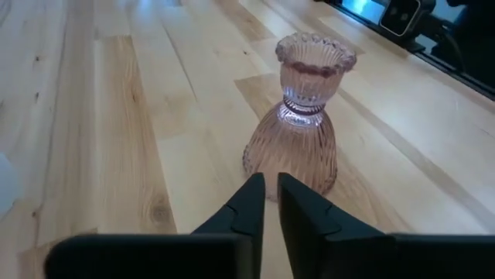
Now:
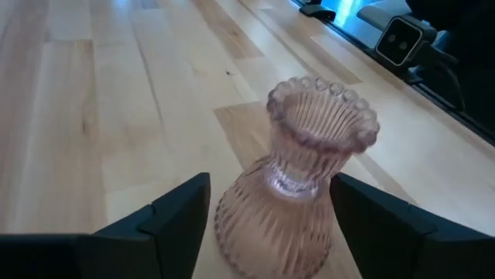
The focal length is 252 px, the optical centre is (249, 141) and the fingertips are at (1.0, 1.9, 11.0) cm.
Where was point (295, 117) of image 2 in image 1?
[297, 59]
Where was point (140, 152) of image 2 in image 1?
[178, 113]
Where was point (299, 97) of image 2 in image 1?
[300, 46]
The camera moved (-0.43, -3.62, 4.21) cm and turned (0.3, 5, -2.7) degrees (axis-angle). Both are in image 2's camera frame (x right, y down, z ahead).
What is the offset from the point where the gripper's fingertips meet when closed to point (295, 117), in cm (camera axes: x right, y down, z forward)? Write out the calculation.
Match in image 1: (297, 59)
Lens distortion: small
Without the rotation = (297, 59) rotated by (-0.3, -5, 2.7) degrees = (278, 63)
Disparity in y = 63 − 117 = -54 px
Pixels from centre = 63 − 141 = -78 px
Depth = (focal length × move down − pixels from centre × move ahead) / disparity = (252 × (-3.62) − (-78) × 4.21) / (-54) = (-912.24 − (-328.38)) / (-54) = -583.86 / (-54) = 10.8 cm
Right of the camera = (x − centre x) × depth / focal length = (295 − 249) × 10.8 / 252 = 2.0 cm
Down from the camera = (y − centre y) × depth / focal length = (117 − 141) × 10.8 / 252 = -1.0 cm
Offset = (right, down, depth) − fingertips = (2.0, -1.0, 10.8) − (1.0, 1.9, 11.0) = (1.0, -2.9, -0.2) cm
Between the fingers? no
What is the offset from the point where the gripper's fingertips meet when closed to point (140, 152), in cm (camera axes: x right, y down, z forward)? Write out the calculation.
Match in image 1: (178, 113)
Lens distortion: small
Without the rotation = (178, 113) rotated by (-0.3, -5, 2.7) degrees = (155, 110)
Disparity in y = 110 − 152 = -42 px
Pixels from centre = 110 − 141 = -31 px
Depth = (focal length × move down − pixels from centre × move ahead) / disparity = (252 × (-3.62) − (-31) × 4.21) / (-42) = (-912.24 − (-130.51)) / (-42) = -781.73 / (-42) = 18.6 cm
Right of the camera = (x − centre x) × depth / focal length = (140 − 249) × 18.6 / 252 = -8.0 cm
Down from the camera = (y − centre y) × depth / focal length = (152 − 141) × 18.6 / 252 = 0.8 cm
Offset = (right, down, depth) − fingertips = (-8.0, 0.8, 18.6) − (1.0, 1.9, 11.0) = (-9.0, -1.1, 7.6) cm
Between the fingers? no
